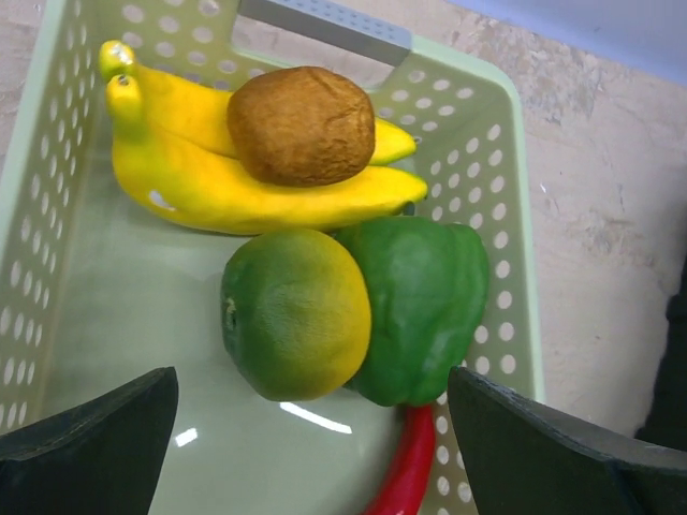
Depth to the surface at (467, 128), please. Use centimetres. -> approximately 25.5 cm
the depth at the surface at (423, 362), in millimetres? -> approximately 210 mm
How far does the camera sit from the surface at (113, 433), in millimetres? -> approximately 94 mm
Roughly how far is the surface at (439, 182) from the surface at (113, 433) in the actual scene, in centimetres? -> approximately 22.8 cm
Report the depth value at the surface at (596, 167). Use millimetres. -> approximately 393 mm
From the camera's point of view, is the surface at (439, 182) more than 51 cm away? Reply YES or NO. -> NO
